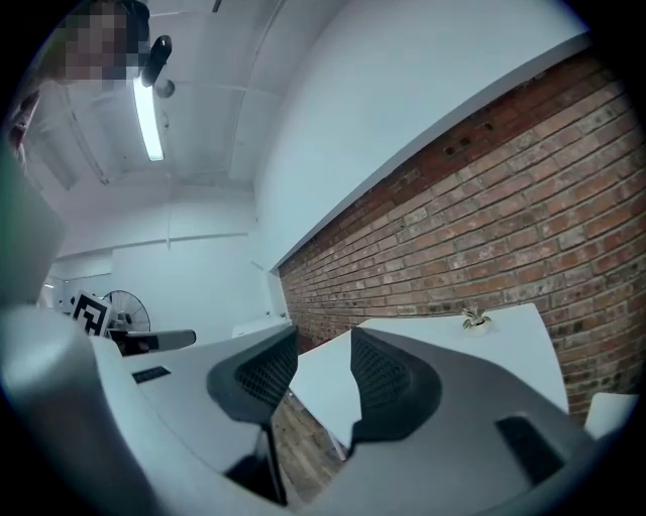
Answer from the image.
Where along the depth axis is the spot at pixel (283, 281), counting from the camera? Use centimetres.
Answer:
215 cm
Tell me which of the spot at pixel (325, 297) and the spot at pixel (270, 274) sits nearer to the lens.
Answer:
The spot at pixel (325, 297)
The spot at pixel (237, 153) or the spot at pixel (427, 259), farther from camera?
Answer:
The spot at pixel (237, 153)
If I'm looking through this camera, how far away is the spot at pixel (237, 216)? Use centimetres.
Answer:
229 cm
Range to the spot at pixel (455, 211)? Use centimetres.
Answer:
46 cm
In three-dimensional space, how far apart are the spot at pixel (270, 274) and the spot at pixel (283, 281)? Use centimetres.
Answer:
24 cm
